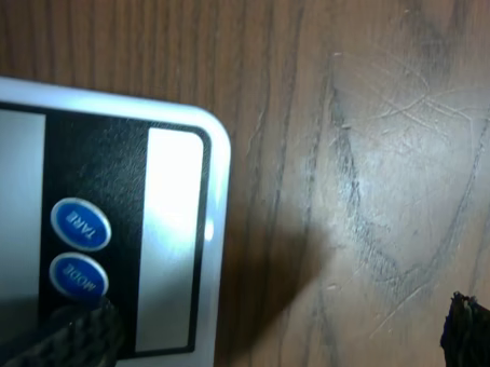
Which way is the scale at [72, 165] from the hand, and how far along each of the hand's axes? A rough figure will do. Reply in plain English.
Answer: The move is 5 cm left, 4 cm up and 1 cm forward.
